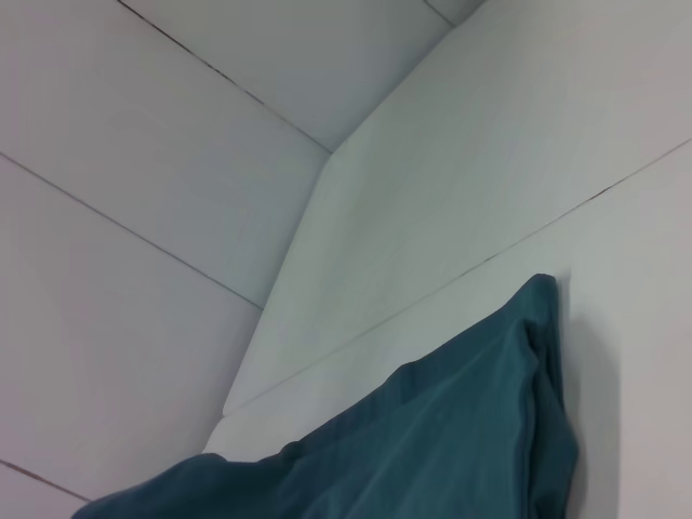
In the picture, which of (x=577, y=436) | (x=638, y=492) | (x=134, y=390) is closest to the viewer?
(x=638, y=492)

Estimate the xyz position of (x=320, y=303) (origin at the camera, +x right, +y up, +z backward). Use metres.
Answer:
(-0.042, -0.054, -0.868)

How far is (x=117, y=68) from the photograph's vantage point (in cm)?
112.5

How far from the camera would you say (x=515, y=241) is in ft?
1.718

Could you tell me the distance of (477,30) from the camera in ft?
3.089

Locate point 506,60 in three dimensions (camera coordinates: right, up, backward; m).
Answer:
(0.181, 0.238, -0.775)

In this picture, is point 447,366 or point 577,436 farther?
point 447,366

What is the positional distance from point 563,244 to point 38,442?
0.748 meters

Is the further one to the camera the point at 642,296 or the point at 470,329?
the point at 470,329

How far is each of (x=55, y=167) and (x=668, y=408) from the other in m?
0.958

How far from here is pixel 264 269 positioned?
1.167 meters

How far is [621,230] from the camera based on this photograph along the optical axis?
0.419 meters

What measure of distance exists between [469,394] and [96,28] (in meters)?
0.984

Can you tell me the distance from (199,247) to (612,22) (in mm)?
738

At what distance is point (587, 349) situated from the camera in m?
0.384

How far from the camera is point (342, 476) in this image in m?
0.542

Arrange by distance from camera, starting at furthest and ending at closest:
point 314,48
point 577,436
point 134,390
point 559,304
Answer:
point 314,48, point 134,390, point 559,304, point 577,436

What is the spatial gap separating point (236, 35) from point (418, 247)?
0.659 m

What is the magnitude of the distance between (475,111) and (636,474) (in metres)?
0.533

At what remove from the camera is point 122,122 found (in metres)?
1.104

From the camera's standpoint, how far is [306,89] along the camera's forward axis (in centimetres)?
122.2

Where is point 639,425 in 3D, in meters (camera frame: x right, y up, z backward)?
(0.141, -0.080, -0.324)

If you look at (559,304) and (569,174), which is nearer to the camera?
(559,304)
